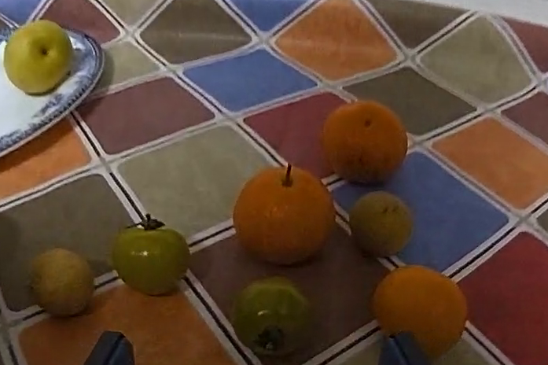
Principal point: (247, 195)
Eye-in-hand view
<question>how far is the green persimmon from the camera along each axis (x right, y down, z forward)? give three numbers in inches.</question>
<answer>[0.2, 1.4, 6.2]</answer>
